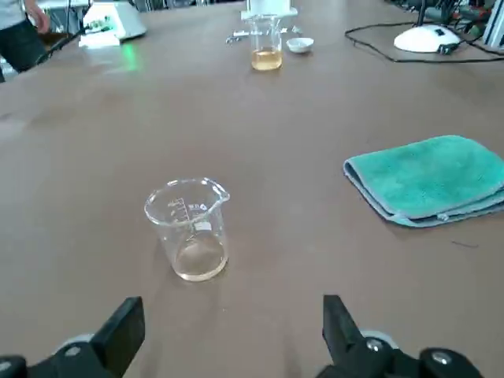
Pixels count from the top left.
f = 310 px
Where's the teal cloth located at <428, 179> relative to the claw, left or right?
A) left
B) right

B

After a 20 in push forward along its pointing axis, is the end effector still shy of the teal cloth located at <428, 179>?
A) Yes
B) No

B

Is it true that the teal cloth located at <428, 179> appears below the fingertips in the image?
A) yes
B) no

B

